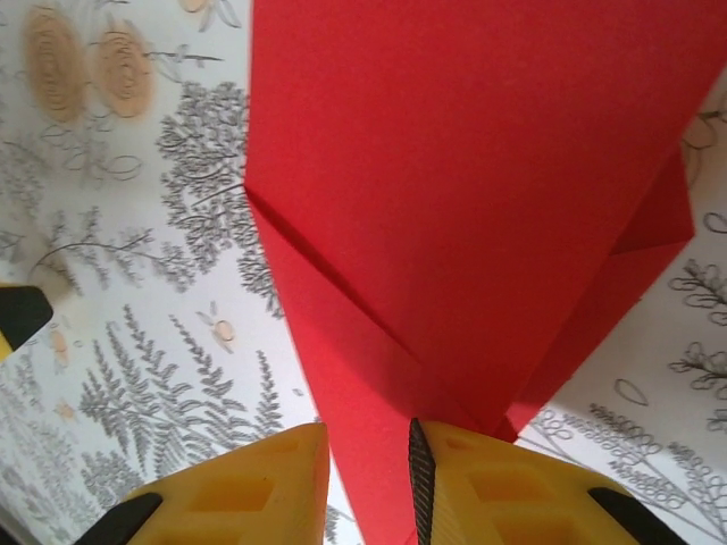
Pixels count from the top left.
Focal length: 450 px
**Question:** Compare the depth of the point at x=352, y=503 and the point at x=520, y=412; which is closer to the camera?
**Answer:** Going with the point at x=520, y=412.

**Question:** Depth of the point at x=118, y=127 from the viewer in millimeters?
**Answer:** Estimated at 151 mm.

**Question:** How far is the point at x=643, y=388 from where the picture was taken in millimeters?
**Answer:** The camera is 90 mm from the point at x=643, y=388.

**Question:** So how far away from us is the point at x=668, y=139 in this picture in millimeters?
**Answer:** Approximately 74 mm.

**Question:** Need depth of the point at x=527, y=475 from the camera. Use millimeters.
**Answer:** It's about 69 mm away.

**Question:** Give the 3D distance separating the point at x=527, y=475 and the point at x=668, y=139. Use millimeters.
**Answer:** ~61 mm

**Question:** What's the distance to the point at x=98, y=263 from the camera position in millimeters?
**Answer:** 181 mm from the camera.

